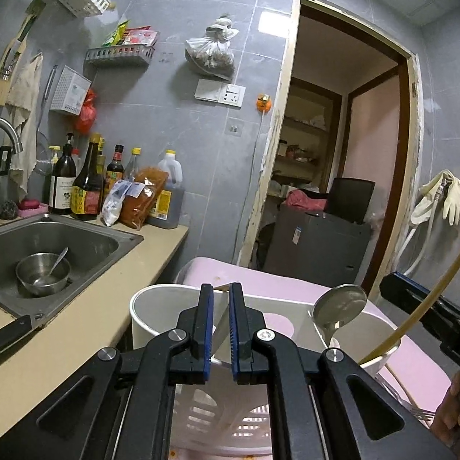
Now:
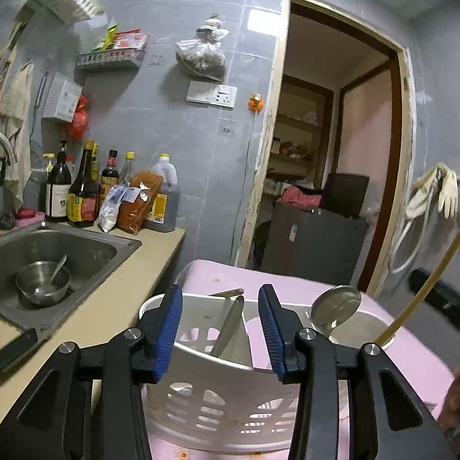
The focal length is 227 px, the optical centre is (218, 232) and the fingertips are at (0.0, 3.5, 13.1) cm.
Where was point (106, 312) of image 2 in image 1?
[103, 304]
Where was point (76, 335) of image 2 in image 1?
[72, 325]
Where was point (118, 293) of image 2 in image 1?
[116, 286]
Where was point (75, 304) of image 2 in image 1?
[72, 294]
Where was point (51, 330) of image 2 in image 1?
[46, 319]
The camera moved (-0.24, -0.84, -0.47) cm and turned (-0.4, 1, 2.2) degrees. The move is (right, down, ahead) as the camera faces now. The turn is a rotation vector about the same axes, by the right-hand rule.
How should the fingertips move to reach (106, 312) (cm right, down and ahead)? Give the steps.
Same point in image 1: (103, 304)
Lens distortion: too large to triangulate
Depth: about 28.0 cm
Right of the camera: about -15.9 cm
Down from the camera: about 11.4 cm
Offset = (right, down, depth) - fingertips = (-15.9, 11.4, 28.0) - (0.0, 3.5, 13.1) = (-15.9, 7.9, 14.9) cm
Between the fingers? no
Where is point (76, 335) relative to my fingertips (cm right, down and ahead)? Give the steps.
Same point in image 1: (72, 325)
Lens distortion: too large to triangulate
Depth: about 21.8 cm
Right of the camera: about -17.4 cm
Down from the camera: about 12.6 cm
Offset = (right, down, depth) - fingertips = (-17.4, 12.6, 21.8) - (0.0, 3.5, 13.1) = (-17.4, 9.1, 8.7) cm
Between the fingers? no
